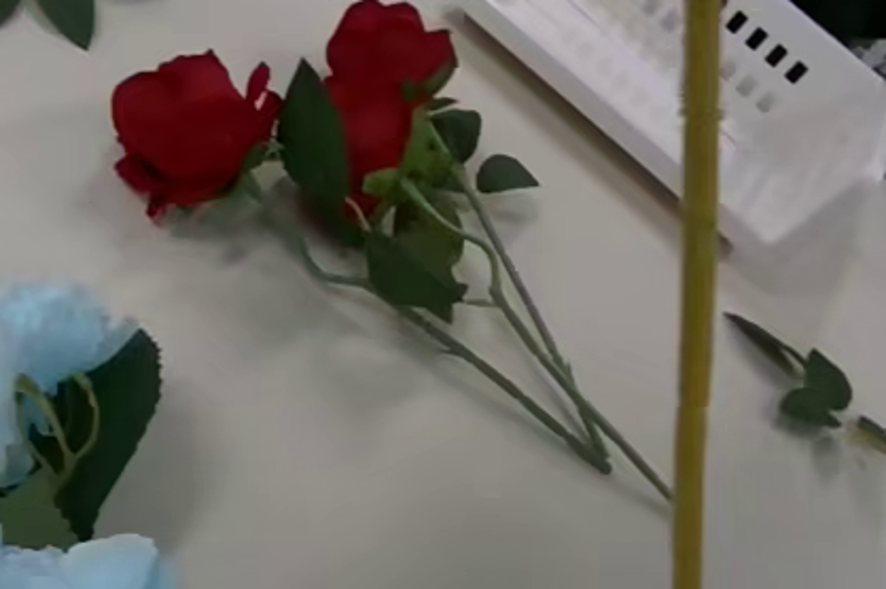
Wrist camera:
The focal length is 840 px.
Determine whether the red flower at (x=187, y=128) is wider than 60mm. yes
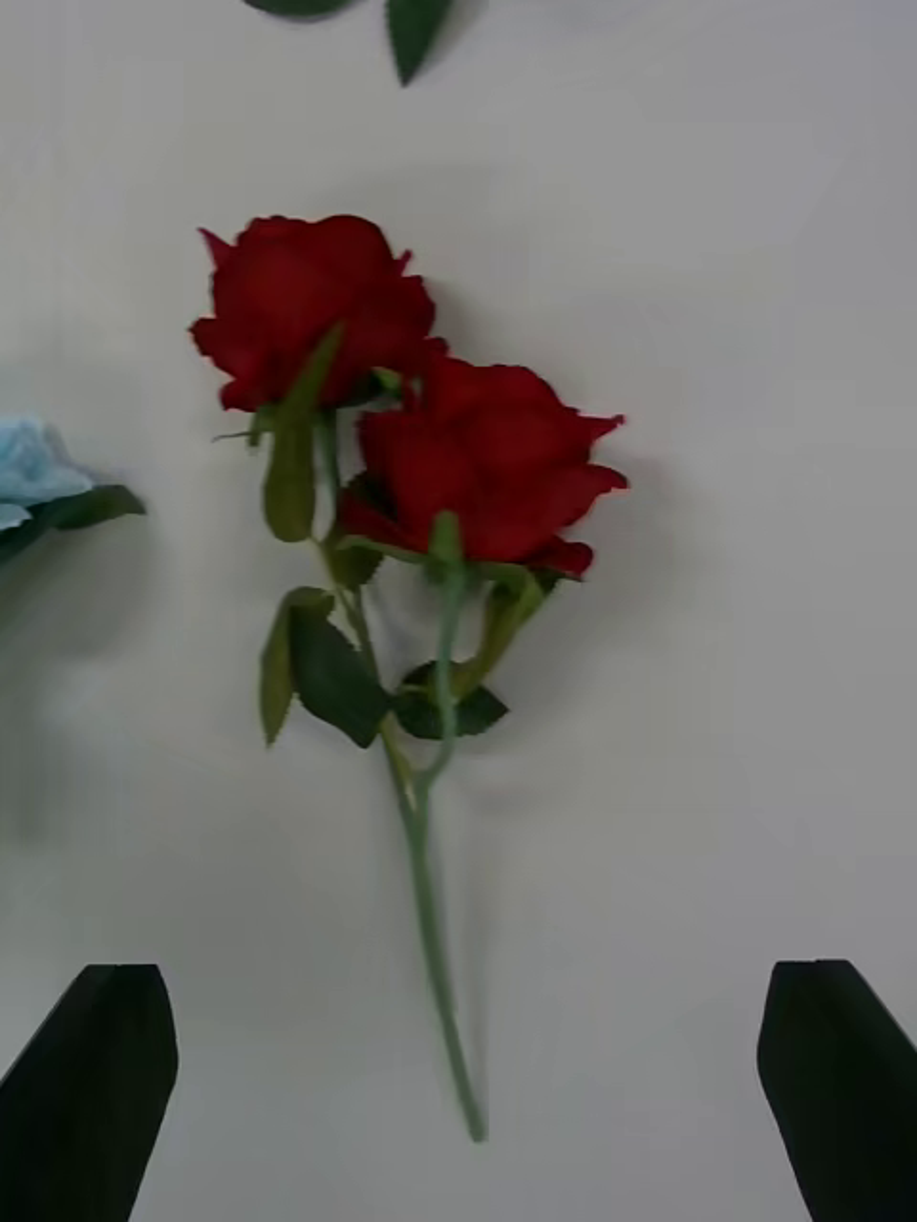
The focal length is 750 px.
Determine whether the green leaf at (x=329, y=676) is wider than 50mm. no
